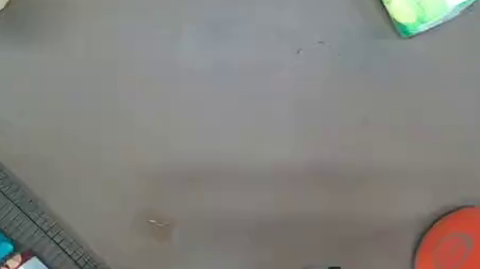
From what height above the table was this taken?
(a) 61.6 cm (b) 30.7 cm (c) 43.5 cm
(a)
